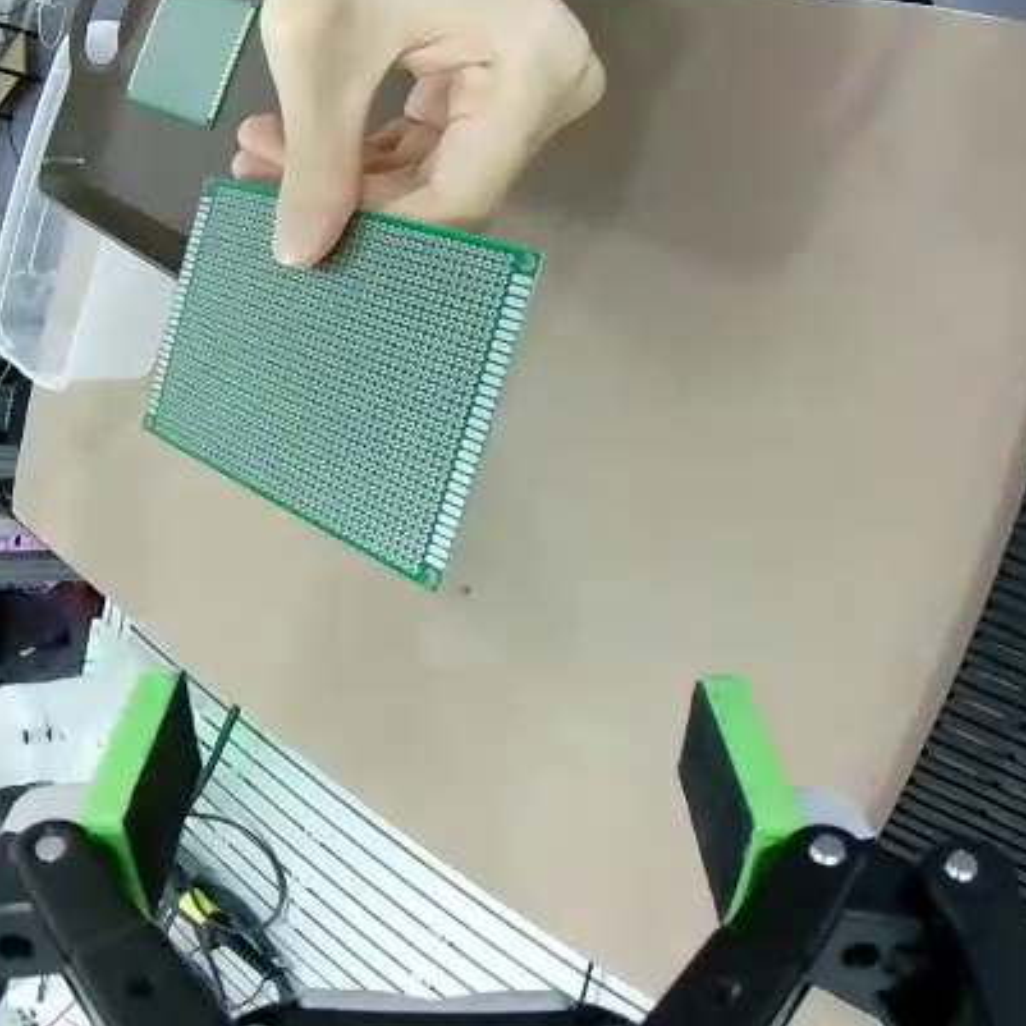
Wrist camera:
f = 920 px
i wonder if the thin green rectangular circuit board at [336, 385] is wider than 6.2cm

Yes.

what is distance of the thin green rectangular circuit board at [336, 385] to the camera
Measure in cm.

24.8cm.

